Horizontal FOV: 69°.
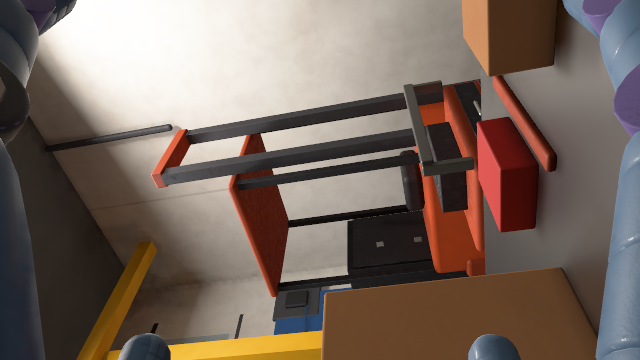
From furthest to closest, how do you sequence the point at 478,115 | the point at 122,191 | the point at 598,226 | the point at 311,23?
the point at 122,191, the point at 311,23, the point at 478,115, the point at 598,226

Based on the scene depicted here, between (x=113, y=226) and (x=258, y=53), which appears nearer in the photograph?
(x=258, y=53)

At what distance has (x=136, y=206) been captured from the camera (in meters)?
5.956

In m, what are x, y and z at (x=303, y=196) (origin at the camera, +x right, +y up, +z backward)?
(-0.203, -0.203, -5.731)

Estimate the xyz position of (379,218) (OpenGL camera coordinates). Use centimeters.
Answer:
(59.3, -38.4, -463.5)

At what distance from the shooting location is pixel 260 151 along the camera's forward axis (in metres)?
4.100

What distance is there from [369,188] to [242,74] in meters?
1.999

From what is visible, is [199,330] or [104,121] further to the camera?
[199,330]

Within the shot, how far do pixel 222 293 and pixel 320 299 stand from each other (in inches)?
59.01

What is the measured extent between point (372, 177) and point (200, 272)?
288.5 centimetres

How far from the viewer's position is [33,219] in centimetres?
510.7

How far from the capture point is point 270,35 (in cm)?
460.7

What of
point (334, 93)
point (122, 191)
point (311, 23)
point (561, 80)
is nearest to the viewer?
point (561, 80)

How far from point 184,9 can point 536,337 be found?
4.499 metres

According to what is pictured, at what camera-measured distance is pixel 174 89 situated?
4.993 metres

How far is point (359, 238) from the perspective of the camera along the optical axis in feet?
14.628

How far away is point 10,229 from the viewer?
65mm

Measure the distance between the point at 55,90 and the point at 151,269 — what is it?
9.077 ft

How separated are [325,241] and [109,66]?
3285 millimetres

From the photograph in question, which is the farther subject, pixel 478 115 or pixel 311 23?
pixel 311 23

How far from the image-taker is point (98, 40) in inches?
185.99

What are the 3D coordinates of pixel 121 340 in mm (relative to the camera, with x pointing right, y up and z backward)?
(-2622, -2120, -6145)

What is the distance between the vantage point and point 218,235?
6.172m
